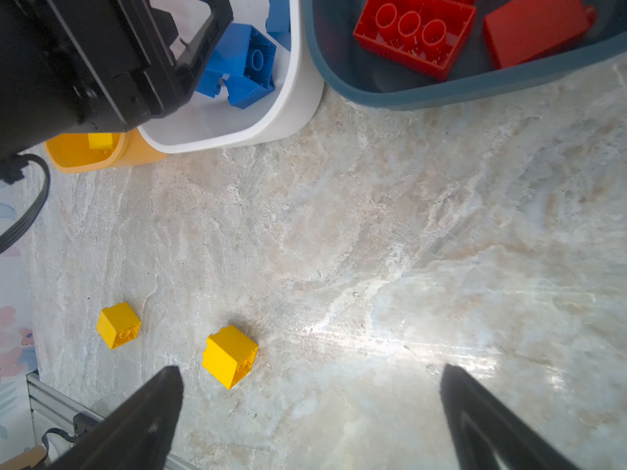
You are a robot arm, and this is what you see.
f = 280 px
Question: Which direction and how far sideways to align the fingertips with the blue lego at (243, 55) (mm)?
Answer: 44 to the left

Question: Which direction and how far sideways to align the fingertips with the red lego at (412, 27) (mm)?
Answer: 66 to the right

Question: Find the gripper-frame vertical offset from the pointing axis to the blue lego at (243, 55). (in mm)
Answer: 100 up

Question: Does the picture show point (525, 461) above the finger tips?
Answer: no

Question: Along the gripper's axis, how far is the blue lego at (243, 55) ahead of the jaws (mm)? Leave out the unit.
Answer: 159

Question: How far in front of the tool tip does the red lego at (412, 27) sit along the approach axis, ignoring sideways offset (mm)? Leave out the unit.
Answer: 143

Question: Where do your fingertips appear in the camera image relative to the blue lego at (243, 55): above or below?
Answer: below

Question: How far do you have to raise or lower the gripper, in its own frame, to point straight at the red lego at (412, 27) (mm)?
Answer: 113 up

